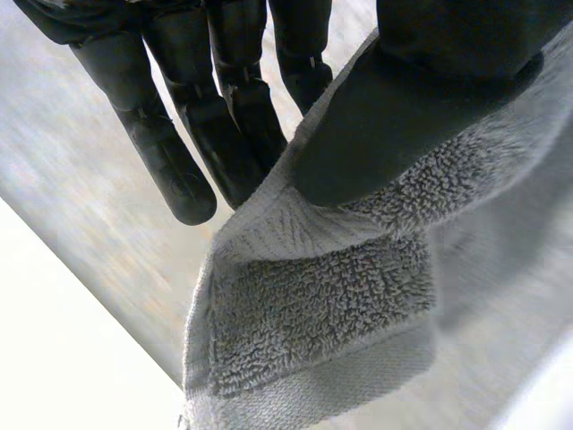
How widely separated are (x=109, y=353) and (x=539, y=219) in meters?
0.764

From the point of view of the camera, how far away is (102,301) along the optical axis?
627 millimetres

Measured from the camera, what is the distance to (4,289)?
0.595 meters

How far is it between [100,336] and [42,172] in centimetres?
33.7

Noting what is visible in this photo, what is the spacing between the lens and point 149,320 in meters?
0.622

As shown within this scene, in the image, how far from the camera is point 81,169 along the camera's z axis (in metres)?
0.671

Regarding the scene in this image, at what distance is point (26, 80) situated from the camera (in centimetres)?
70.6

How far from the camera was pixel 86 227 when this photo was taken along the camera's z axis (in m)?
0.653

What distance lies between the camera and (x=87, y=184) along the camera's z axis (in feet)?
2.184

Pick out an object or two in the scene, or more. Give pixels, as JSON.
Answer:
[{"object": "grey terry towel", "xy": [312, 313]}]

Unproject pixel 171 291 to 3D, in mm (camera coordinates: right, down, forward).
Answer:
(-205, 131, 622)

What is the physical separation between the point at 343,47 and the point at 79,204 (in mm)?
583

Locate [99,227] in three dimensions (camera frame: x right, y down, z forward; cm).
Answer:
(-35.0, 1.7, 65.2)

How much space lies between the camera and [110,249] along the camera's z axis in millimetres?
644

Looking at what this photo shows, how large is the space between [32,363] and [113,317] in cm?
13.5
